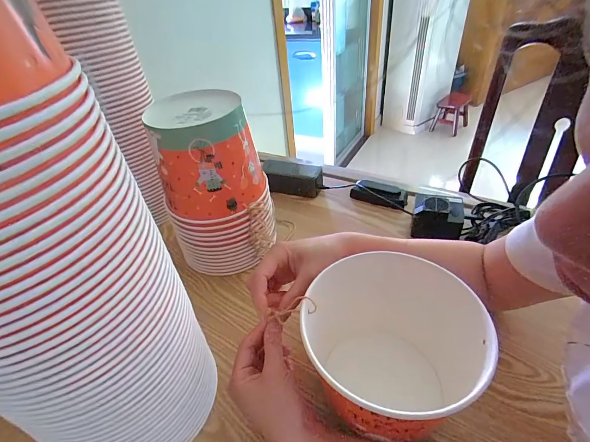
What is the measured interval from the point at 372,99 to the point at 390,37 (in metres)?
0.433

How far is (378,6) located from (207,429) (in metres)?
2.529

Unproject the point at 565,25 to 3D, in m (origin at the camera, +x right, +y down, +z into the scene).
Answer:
(0.730, -0.528, 0.873)

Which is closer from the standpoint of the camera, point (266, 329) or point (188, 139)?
point (266, 329)

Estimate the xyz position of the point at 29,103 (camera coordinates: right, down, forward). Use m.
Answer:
(-0.122, -0.054, 0.149)

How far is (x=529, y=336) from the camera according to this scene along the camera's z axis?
39.5 centimetres

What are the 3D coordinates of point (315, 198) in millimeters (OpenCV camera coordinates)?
(43, -45, 663)

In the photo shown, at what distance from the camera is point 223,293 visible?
0.492 metres

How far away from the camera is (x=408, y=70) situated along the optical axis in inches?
100.03

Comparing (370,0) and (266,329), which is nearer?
(266,329)

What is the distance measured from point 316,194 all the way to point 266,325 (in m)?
0.370

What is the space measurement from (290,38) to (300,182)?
5.926 ft

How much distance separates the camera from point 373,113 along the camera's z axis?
8.499ft

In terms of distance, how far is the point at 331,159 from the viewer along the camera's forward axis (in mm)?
2727

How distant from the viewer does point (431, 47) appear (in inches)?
97.40

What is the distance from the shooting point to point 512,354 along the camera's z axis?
0.386 metres

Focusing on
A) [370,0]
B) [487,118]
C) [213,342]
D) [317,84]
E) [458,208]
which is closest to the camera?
[213,342]

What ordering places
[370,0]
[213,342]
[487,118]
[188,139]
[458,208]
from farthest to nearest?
[370,0], [487,118], [458,208], [213,342], [188,139]

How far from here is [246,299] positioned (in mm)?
479

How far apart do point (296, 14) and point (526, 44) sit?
6.250 ft

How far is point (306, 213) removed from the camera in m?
0.643

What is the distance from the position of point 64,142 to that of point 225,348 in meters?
0.326

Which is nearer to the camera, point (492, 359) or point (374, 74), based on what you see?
point (492, 359)
